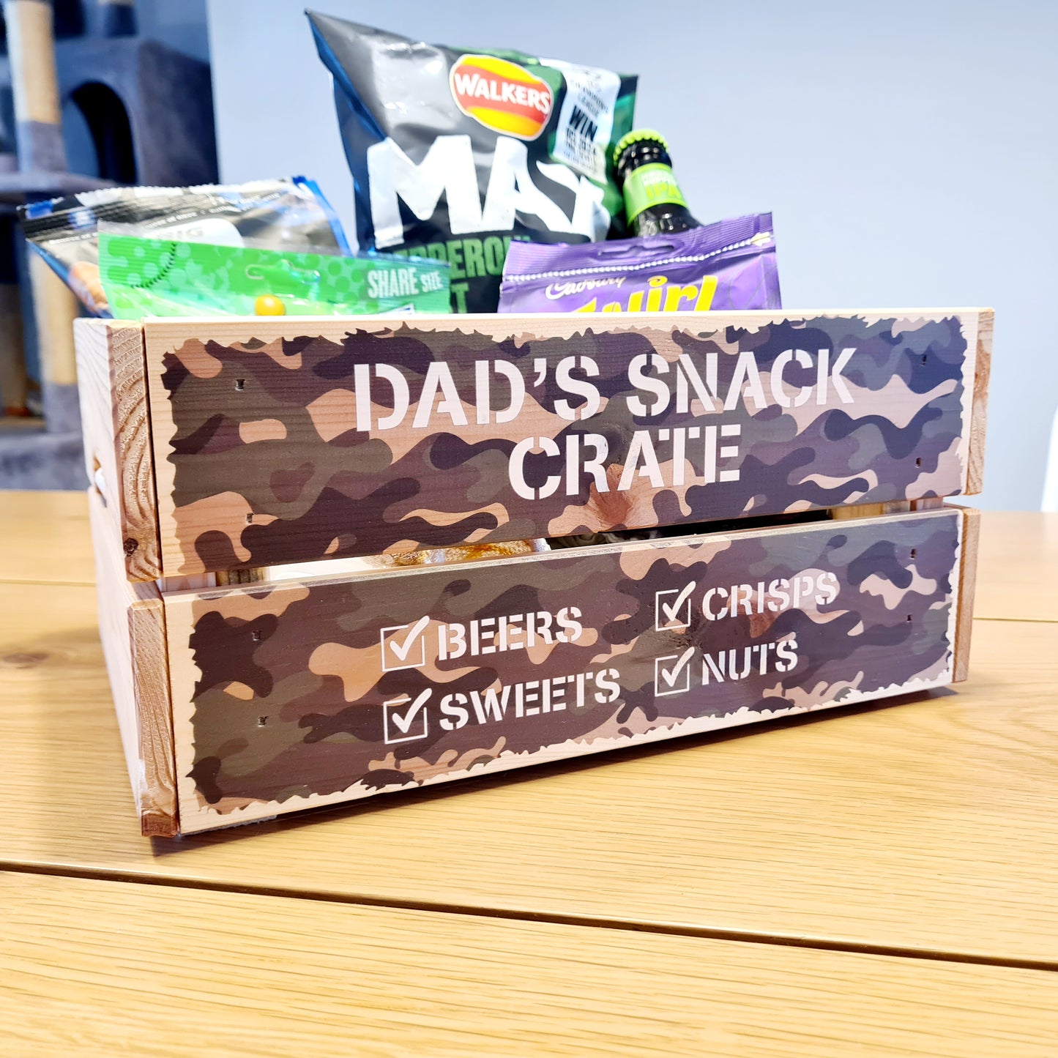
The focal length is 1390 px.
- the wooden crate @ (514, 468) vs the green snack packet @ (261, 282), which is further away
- the green snack packet
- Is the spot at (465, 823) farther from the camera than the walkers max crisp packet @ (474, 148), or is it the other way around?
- the walkers max crisp packet @ (474, 148)
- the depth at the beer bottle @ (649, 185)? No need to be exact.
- 702 mm
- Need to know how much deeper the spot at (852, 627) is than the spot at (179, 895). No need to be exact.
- 108 mm
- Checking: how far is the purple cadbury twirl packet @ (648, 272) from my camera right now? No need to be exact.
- 616 mm
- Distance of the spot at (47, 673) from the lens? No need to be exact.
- 571 mm
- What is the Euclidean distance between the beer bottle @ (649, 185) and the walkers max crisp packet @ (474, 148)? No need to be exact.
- 90 mm
